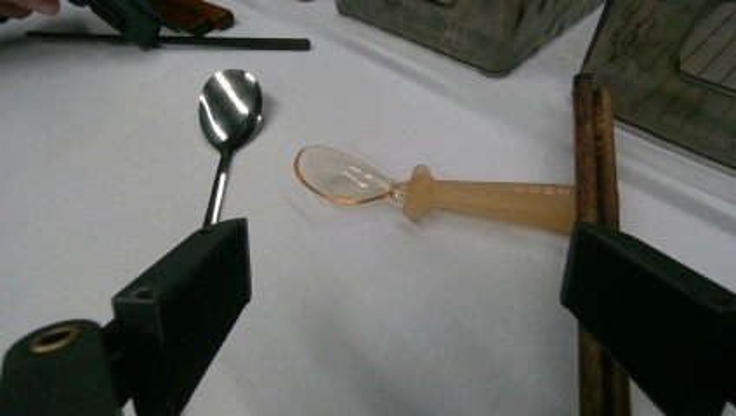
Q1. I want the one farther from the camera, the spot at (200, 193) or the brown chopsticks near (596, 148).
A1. the spot at (200, 193)

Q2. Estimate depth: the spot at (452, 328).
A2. 0.131 m

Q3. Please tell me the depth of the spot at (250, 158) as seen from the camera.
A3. 0.196 m

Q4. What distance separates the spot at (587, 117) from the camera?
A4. 0.150 m

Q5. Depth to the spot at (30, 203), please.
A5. 0.194 m

